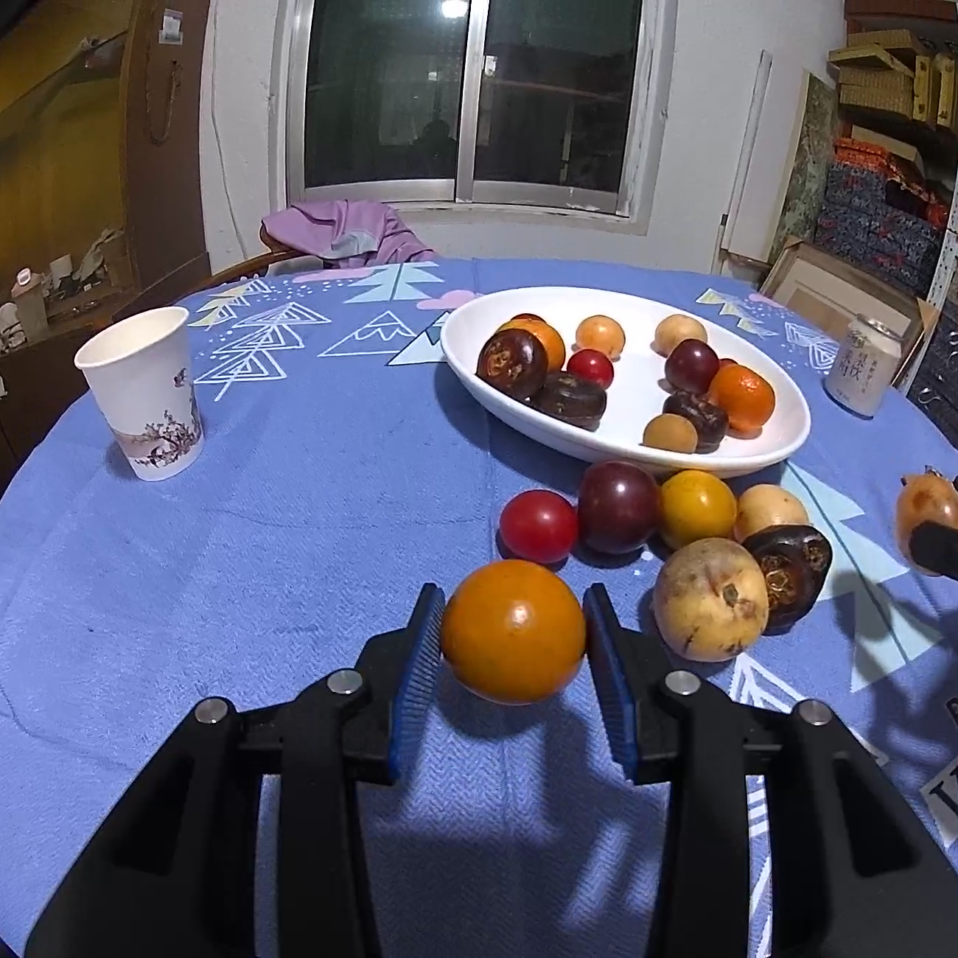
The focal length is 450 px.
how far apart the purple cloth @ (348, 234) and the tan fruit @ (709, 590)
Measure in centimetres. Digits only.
105

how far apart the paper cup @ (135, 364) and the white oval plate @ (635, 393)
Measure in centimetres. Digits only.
30

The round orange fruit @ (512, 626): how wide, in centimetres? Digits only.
3

